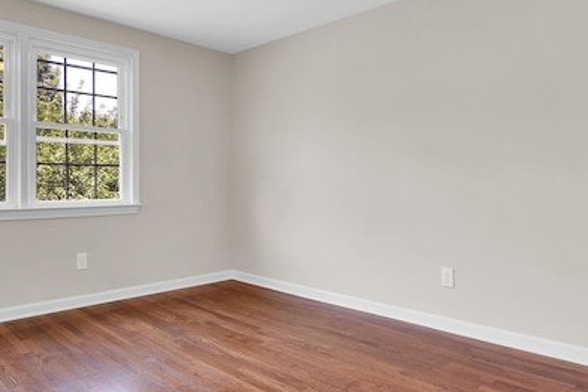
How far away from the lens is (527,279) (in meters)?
3.07

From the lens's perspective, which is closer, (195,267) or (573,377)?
(573,377)

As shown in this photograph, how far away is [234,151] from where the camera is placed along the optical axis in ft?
16.6

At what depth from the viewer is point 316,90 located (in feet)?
13.9

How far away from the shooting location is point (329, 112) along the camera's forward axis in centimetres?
413

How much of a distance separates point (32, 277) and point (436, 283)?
3.19 m

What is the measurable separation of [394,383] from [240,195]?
2.89m

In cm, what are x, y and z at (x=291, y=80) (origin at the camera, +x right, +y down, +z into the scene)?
(-4, -117, 445)

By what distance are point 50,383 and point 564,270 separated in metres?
3.09

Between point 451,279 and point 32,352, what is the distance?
2.91 m

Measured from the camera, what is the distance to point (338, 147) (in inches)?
160

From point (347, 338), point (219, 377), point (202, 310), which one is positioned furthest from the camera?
point (202, 310)

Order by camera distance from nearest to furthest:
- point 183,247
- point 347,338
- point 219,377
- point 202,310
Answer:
point 219,377 < point 347,338 < point 202,310 < point 183,247

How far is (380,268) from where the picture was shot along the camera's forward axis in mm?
3791

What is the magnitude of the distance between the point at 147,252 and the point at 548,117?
3495mm

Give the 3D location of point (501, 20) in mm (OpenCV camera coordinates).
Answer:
(1410, -1208, 3130)

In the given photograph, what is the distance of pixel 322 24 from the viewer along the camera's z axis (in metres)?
4.14

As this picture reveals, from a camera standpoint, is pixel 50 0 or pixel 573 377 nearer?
pixel 573 377

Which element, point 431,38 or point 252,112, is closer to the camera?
point 431,38

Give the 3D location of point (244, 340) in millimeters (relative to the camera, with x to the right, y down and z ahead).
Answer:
(-355, 1002, 3131)

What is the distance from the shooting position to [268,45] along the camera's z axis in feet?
15.3

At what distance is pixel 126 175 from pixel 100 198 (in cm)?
32

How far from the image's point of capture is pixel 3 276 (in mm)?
3334
